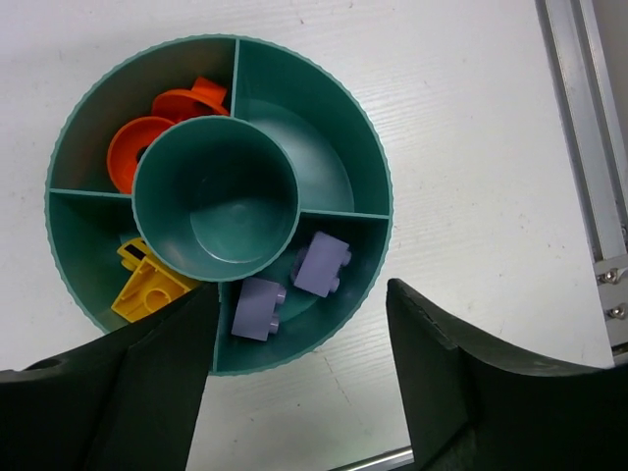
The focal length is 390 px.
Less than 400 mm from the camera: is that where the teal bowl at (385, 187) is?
Yes
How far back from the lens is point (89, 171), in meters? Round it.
0.18 m
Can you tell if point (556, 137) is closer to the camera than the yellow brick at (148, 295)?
No
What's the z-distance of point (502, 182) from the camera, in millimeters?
283 mm
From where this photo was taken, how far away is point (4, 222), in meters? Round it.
0.24 m
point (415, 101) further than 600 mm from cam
No
